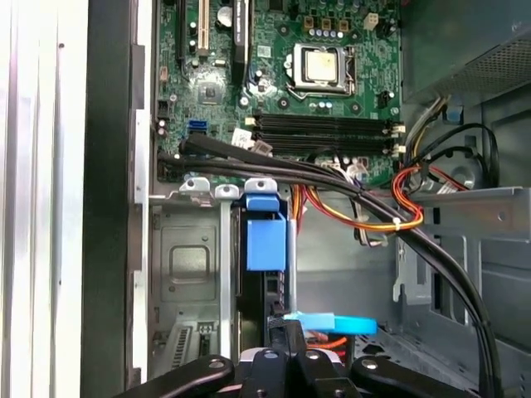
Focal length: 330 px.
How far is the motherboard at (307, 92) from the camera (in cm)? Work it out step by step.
Physical size: about 24.5 cm
Edge pixels: (157, 92), (398, 92)
Apparent size = 398 - 157 = 241 px
Depth = focal length * physical size / apparent size = 330 * 24.5 / 241 = 33.5 cm
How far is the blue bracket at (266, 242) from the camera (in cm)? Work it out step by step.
Physical size: about 4.0 cm
Edge pixels: (265, 194), (267, 271)
Apparent size = sqrt((267 - 265)^2 + (271 - 194)^2) = 77 px
Depth = focal length * physical size / apparent size = 330 * 4.0 / 77 = 17.1 cm
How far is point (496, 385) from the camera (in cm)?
20.2
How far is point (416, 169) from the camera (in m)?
0.30
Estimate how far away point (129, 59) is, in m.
0.15
